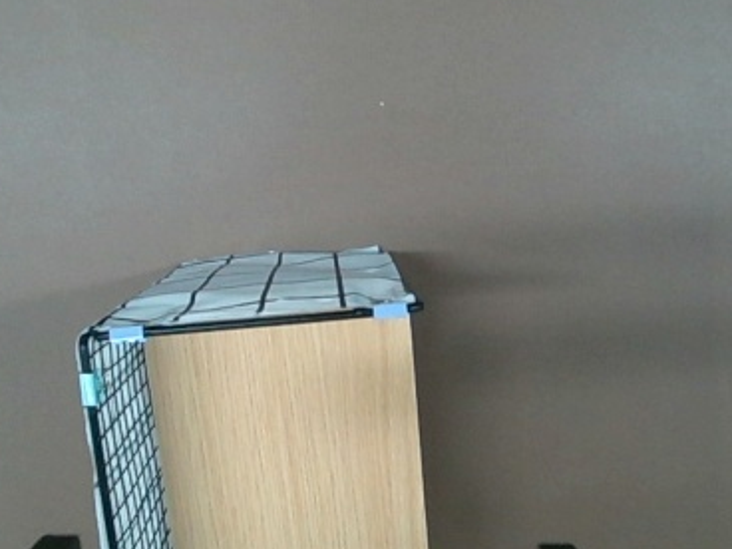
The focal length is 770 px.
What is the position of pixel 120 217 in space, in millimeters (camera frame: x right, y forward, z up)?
(-176, 552, 40)

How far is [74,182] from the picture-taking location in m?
0.55

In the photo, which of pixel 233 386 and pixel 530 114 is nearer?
pixel 233 386

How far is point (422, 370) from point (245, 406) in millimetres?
216

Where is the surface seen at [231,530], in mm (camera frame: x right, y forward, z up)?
(-71, 405, -136)

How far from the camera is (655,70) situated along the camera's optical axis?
21.80 inches

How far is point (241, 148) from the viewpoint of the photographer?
551 millimetres

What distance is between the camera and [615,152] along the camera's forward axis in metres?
0.56

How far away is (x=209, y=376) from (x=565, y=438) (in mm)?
315

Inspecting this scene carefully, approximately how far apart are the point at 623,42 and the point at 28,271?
456 millimetres

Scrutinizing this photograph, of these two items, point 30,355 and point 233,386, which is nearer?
point 233,386

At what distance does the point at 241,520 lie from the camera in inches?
15.92

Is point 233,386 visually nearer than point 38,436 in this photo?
Yes

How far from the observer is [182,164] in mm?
549

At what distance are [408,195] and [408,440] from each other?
21.5cm

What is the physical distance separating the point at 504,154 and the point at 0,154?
1.172ft

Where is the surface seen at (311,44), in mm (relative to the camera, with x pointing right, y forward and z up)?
(-38, 544, 160)

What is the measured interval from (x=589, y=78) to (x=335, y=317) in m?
0.29

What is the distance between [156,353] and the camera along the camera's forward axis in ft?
1.28

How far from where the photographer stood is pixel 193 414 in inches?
15.47

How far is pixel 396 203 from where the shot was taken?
56.1 cm
